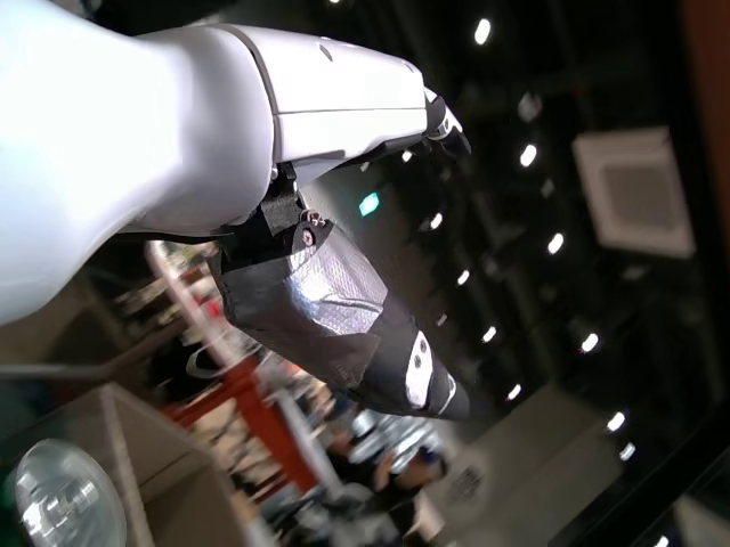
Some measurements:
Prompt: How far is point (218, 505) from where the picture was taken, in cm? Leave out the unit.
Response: 43.1

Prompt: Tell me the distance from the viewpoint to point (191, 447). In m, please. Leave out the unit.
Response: 0.421

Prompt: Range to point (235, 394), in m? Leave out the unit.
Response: 1.288

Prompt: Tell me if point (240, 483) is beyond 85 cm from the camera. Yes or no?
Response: yes

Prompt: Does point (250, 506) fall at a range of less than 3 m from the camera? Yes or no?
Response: yes

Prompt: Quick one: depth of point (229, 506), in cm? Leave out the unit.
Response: 42.9

